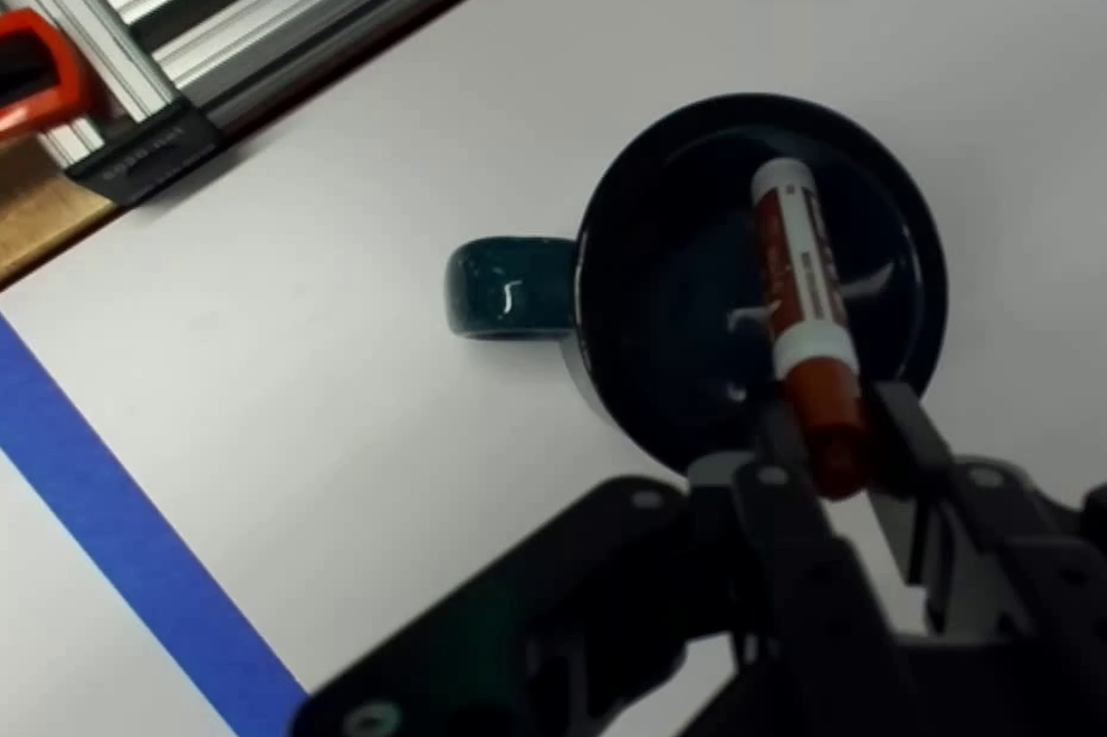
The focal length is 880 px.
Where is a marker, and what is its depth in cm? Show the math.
Location: (806, 304)
Opposite edges: (772, 338), (846, 319)
Span in pixels = √((846 - 772)² + (338 - 319)²) = 76 px
Real span ≈ 1.6 cm
Distance = focal length · real span / span in pixels = 880 · 1.6 / 76 = 18.5 cm
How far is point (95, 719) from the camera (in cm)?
27.1
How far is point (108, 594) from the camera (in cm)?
27.3
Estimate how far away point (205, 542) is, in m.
0.280
